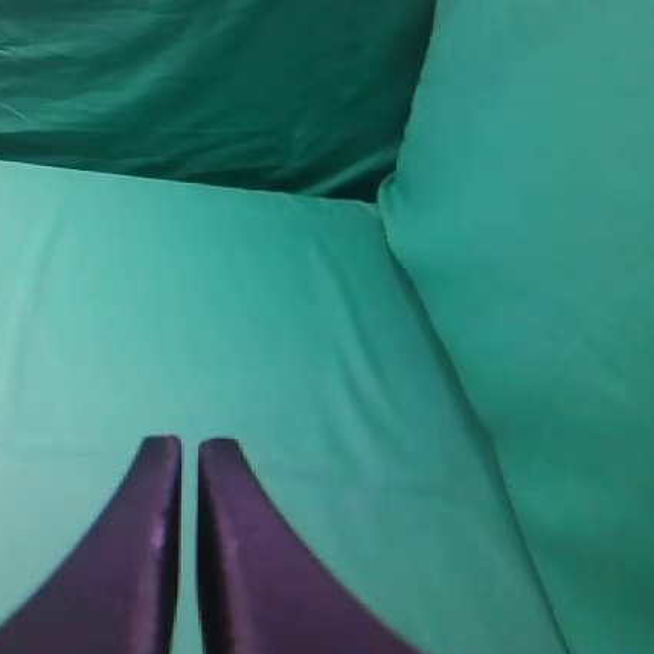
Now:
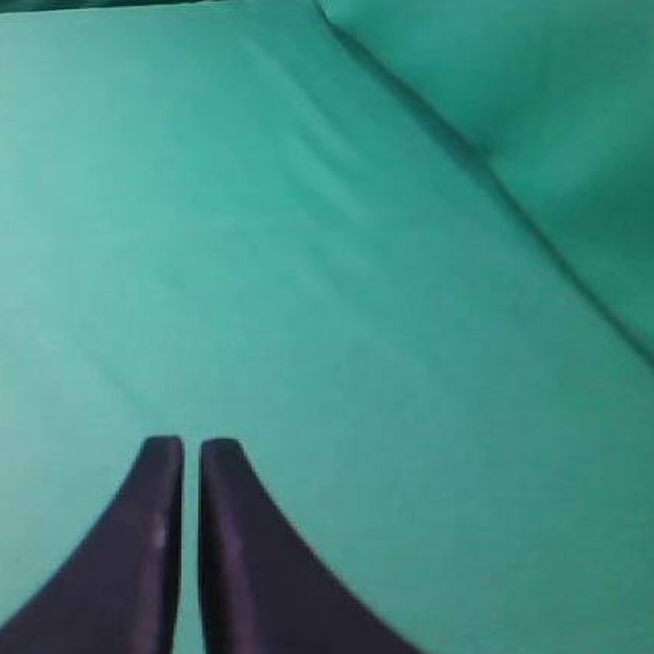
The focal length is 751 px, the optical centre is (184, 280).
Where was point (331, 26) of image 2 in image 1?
[389, 250]
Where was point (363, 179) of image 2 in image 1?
[387, 436]
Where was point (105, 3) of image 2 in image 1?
[198, 173]
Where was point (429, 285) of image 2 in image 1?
[421, 569]
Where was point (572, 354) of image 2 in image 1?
out of view
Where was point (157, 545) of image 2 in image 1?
on the gripper
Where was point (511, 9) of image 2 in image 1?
[529, 356]
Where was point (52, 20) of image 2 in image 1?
[150, 192]
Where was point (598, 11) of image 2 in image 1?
[589, 408]
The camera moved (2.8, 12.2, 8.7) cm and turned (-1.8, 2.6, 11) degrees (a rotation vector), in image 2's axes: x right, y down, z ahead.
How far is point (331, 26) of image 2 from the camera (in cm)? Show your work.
Same point in image 1: (389, 250)
Lens distortion: small
Without the rotation = (389, 250) rotated by (1.8, -2.6, -11) degrees = (342, 192)
Shift in y = 192 − 26 = 166 px
Pixels from centre = 192 − 280 = -88 px
Depth = (focal length × move down − pixels from centre × move ahead) ÷ shift = (751 × 12.2 − (-88) × 8.7) ÷ 166 = (9162.2 − (-765.6)) ÷ 166 = 9927.8 ÷ 166 = 59.8 cm
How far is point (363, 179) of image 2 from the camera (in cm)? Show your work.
Same point in image 1: (387, 436)
Lens distortion: small
Without the rotation = (387, 436) rotated by (1.8, -2.6, -11) degrees = (373, 372)
Shift in y = 372 − 179 = 193 px
Pixels from centre = 372 − 280 = 92 px
Depth = (focal length × move down − pixels from centre × move ahead) ÷ shift = (751 × 12.2 − 92 × 8.7) ÷ 193 = (9162.2 − 800.4) ÷ 193 = 8361.8 ÷ 193 = 43.3 cm
